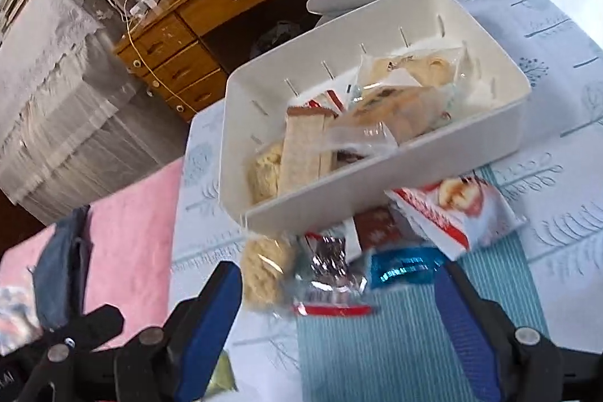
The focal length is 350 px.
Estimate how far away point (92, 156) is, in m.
1.415
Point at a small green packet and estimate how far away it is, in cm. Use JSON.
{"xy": [221, 377], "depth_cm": 32.5}
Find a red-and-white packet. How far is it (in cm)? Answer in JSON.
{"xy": [456, 210], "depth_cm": 24.8}
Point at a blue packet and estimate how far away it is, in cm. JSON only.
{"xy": [402, 264], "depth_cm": 30.5}
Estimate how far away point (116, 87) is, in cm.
124.3
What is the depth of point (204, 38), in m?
1.196
